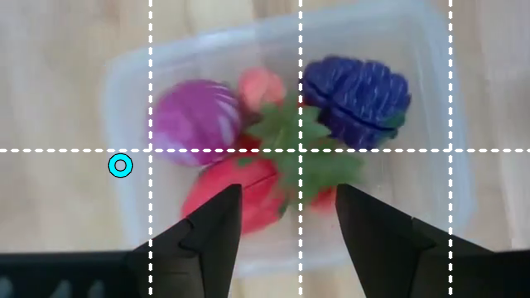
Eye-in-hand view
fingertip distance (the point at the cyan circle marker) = 5.7 in
